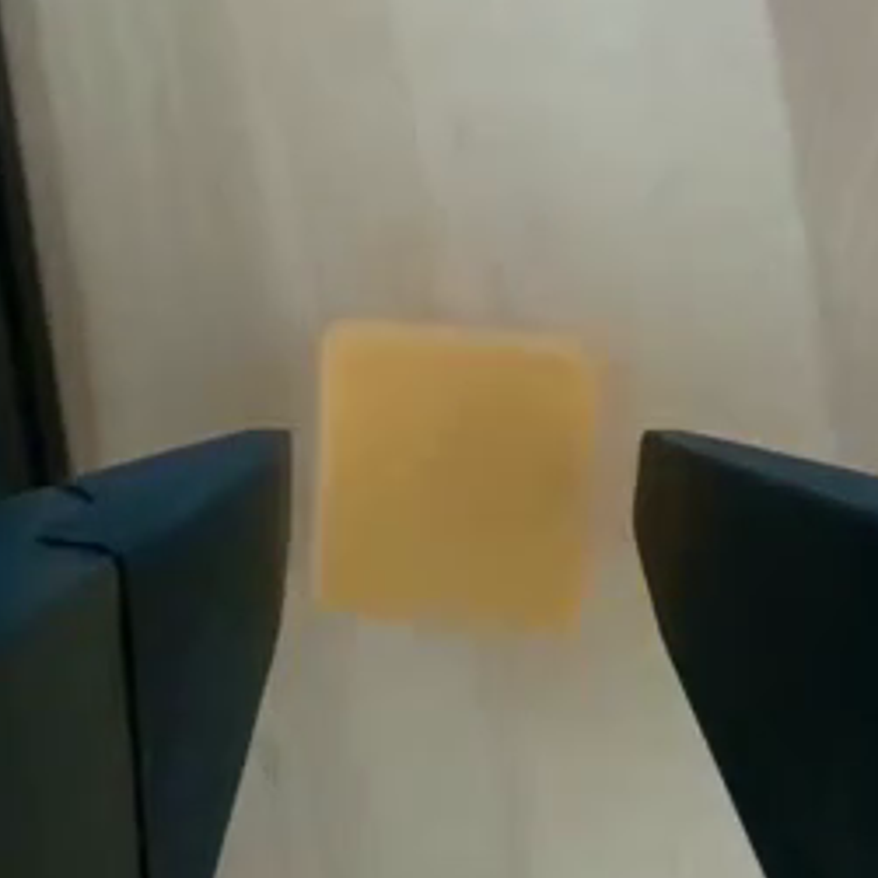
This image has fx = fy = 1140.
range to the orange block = 13 centimeters
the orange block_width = 3 centimeters
